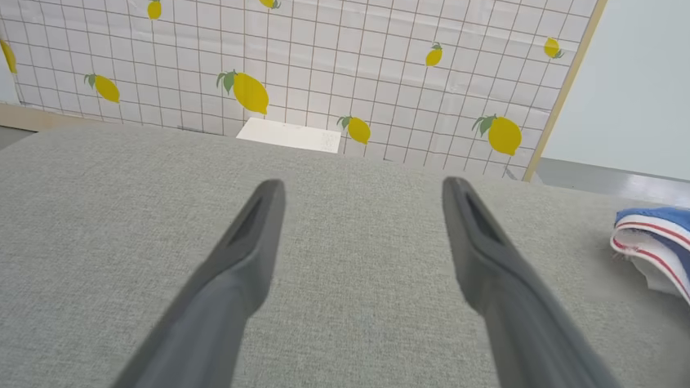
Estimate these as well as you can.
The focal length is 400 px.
### i need the depth for the surface at x=515, y=213
(in centimeters)
~35.9 cm

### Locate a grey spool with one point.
I don't see any grey spool in this image.

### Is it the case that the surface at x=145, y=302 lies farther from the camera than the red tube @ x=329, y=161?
I can't find the red tube in this picture.

### What is the true 3D distance from the surface at x=428, y=374 to the lemon-patterned panel @ x=283, y=6, in centimeters?
~75.3 cm

